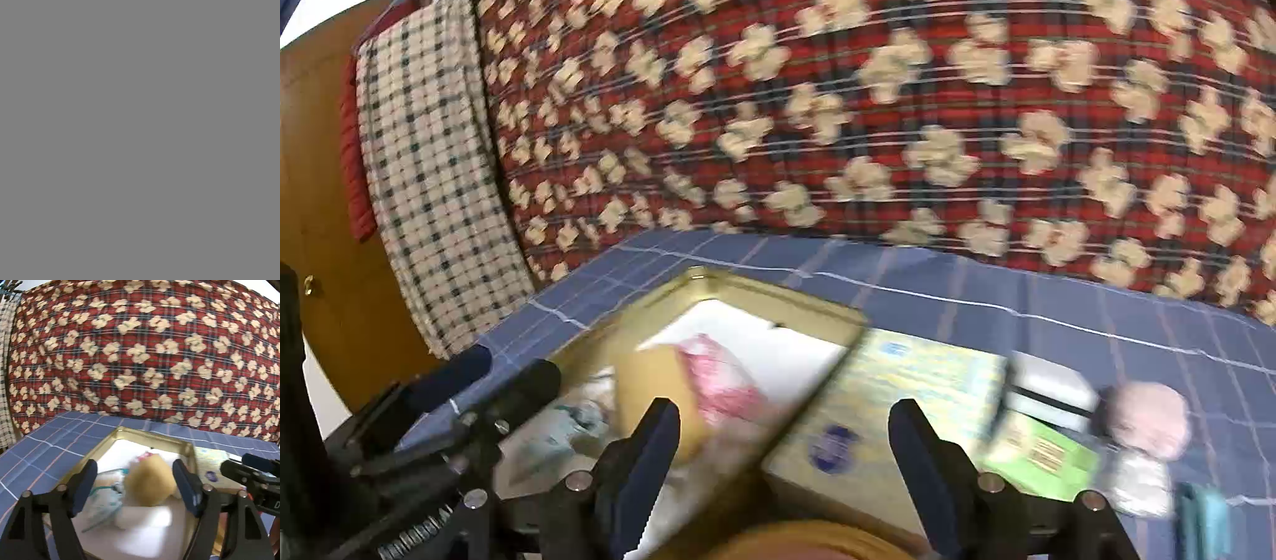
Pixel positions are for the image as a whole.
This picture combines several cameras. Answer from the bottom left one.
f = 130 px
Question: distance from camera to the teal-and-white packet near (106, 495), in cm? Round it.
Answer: 15 centimeters

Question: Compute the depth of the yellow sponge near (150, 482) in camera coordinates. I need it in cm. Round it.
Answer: 16 centimeters

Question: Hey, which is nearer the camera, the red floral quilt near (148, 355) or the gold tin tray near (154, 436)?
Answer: the gold tin tray

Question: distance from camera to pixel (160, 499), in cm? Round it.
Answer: 16 centimeters

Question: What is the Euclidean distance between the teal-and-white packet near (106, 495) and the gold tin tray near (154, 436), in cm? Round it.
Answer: 21 centimeters

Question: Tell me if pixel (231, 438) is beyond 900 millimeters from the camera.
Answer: no

